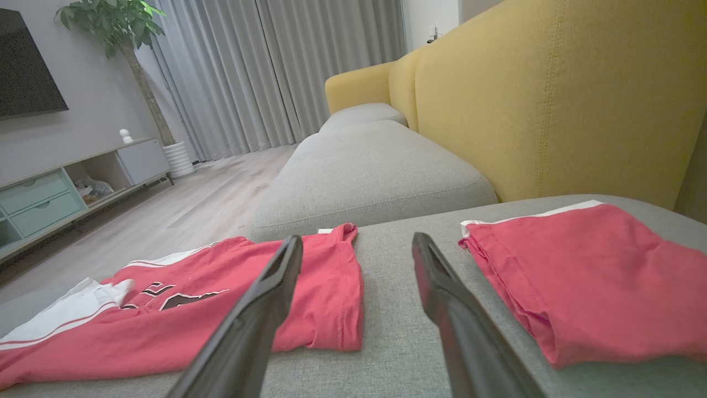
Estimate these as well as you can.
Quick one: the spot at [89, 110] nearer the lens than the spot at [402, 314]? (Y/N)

N

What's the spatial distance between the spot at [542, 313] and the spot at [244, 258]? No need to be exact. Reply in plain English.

Estimated: 12 inches.

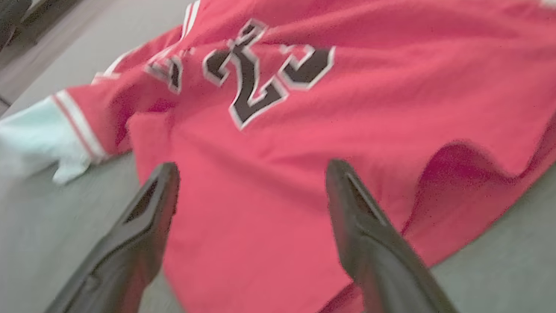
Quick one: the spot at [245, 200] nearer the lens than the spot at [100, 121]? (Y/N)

Y

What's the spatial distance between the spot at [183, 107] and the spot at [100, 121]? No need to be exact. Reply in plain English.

Estimated: 3 inches.

